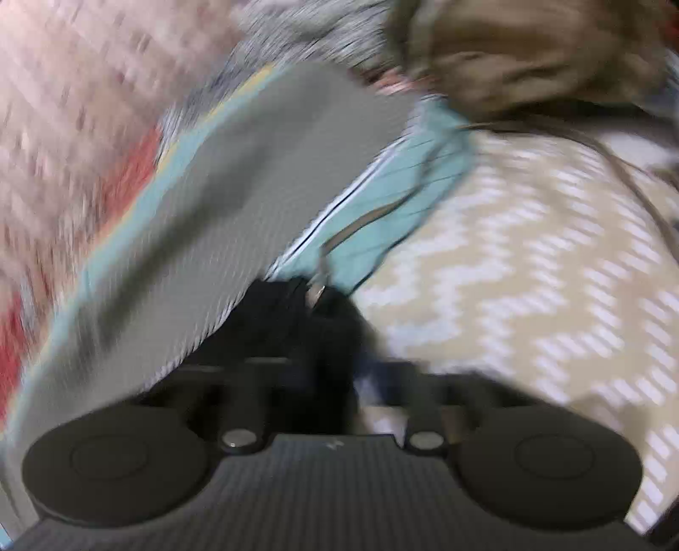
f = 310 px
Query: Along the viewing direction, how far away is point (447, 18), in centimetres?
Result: 15.2cm
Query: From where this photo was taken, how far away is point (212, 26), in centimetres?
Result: 85.1cm
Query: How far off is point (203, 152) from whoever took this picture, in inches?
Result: 16.3in
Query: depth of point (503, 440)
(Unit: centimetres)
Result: 5.1cm
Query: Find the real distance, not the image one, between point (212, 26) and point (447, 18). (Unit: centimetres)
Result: 114.6cm
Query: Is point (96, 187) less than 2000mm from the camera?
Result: yep
